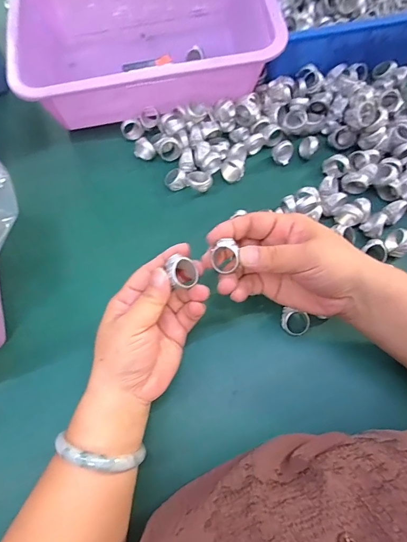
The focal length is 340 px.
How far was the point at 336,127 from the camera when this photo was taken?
42.7 cm

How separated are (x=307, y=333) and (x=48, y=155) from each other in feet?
1.234

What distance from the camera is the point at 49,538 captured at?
0.698ft

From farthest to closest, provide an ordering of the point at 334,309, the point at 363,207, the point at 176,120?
the point at 176,120, the point at 363,207, the point at 334,309

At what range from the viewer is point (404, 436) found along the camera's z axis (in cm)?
22.4

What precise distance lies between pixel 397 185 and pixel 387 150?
4.9cm

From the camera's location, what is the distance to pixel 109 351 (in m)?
0.246

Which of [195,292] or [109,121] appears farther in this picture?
[109,121]

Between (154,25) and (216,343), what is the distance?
0.465 metres

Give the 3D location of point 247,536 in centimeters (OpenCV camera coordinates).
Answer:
(2.4, 14.4, 17.4)

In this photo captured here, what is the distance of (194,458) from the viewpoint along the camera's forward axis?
28.6 centimetres

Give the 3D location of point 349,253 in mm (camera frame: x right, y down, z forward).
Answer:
(113, -13, 273)

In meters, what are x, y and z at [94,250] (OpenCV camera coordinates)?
(-0.124, -0.023, 0.387)

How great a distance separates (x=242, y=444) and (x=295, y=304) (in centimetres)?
13.3

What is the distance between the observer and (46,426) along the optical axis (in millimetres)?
316

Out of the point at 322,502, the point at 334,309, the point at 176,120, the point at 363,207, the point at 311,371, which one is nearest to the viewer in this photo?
the point at 322,502

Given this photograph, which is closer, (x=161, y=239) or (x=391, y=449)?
(x=391, y=449)

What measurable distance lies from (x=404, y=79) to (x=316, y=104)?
0.114 meters

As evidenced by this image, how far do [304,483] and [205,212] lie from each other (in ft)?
0.948

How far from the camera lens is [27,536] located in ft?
0.701

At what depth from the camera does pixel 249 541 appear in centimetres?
17.2

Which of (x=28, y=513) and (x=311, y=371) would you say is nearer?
(x=28, y=513)

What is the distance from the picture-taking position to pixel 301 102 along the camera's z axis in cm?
44.0
